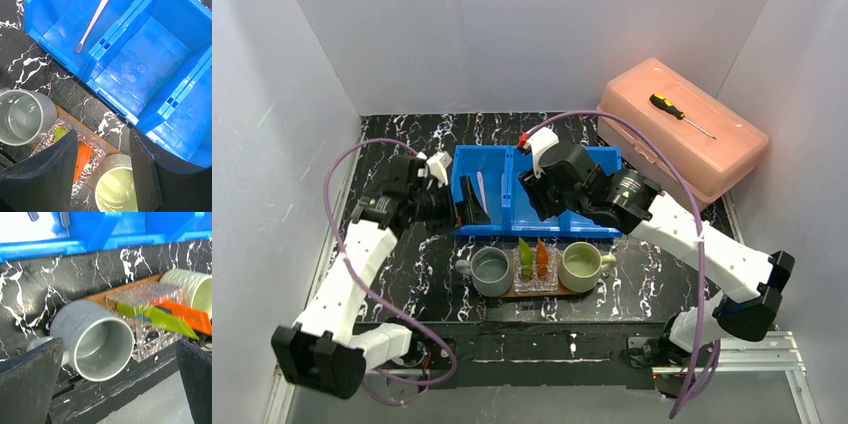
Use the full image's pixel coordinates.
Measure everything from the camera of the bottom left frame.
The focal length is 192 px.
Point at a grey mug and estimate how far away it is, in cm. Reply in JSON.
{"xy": [93, 340], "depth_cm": 32.9}
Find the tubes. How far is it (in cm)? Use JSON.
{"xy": [159, 318], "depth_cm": 25.5}
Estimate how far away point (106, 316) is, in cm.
23.9
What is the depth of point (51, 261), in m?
0.288
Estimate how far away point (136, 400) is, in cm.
49.6
